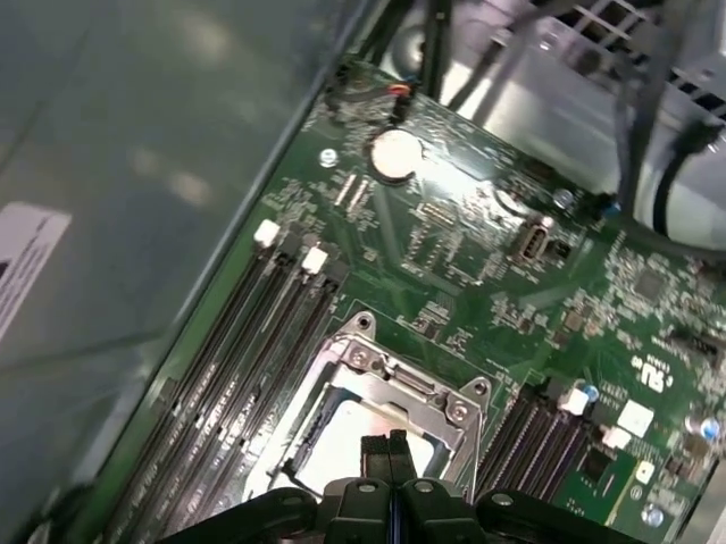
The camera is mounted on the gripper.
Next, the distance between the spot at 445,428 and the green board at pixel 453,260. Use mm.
68
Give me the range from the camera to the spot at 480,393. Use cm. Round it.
19
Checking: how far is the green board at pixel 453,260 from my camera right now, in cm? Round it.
19
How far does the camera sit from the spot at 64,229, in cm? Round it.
8
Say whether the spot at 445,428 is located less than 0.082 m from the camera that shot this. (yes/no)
No
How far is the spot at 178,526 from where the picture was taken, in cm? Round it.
18
